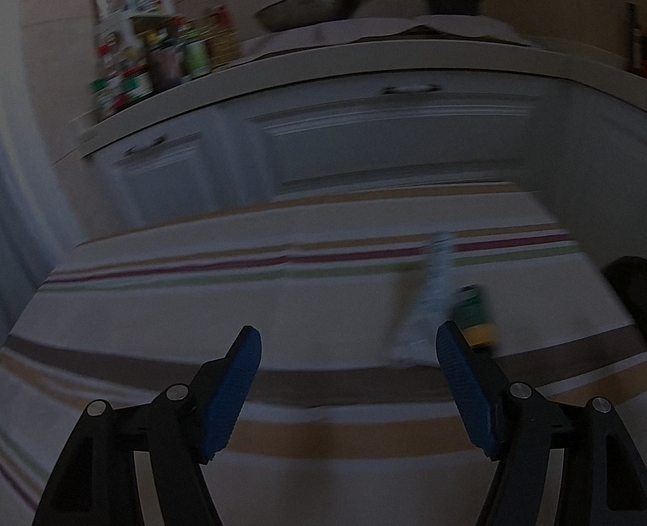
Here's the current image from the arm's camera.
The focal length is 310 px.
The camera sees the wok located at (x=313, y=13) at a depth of twenty-two inches.
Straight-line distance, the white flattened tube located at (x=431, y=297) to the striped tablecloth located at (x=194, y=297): eight inches.
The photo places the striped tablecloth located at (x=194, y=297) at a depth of eleven inches.
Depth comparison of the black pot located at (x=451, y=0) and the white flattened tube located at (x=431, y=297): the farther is the black pot.
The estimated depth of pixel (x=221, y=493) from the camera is five inches.
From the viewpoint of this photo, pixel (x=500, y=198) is twelve inches away.
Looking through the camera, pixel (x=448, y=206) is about twelve inches away.
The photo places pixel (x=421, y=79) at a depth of twenty inches.
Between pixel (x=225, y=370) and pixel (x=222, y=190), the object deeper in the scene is pixel (x=222, y=190).
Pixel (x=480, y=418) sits three inches from the camera.
